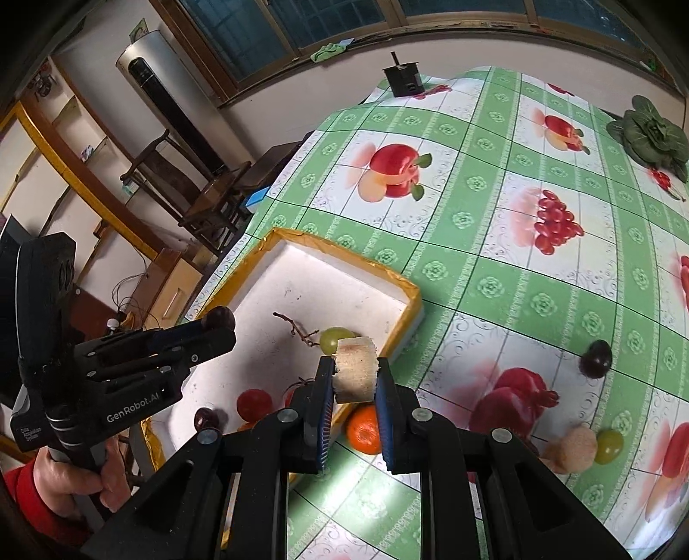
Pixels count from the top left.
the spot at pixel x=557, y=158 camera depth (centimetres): 23.0
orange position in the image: x=365, y=430
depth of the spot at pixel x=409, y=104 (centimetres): 29.4
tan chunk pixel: x=355, y=376
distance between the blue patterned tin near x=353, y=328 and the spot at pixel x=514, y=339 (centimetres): Not in view
